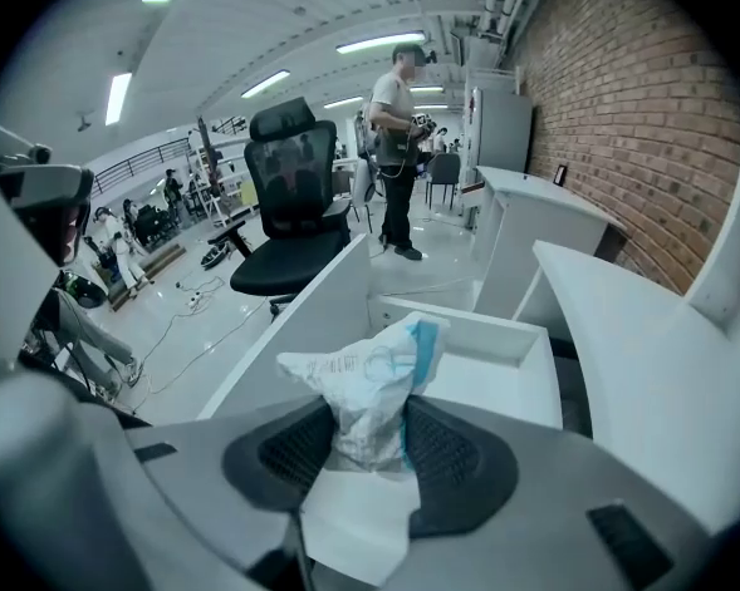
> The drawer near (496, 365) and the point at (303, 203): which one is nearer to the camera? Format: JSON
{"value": "drawer near (496, 365)"}
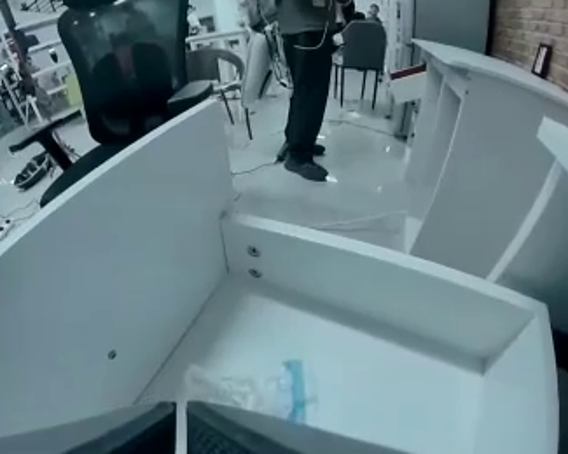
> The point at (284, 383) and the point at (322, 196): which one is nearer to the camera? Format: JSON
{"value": "point at (284, 383)"}
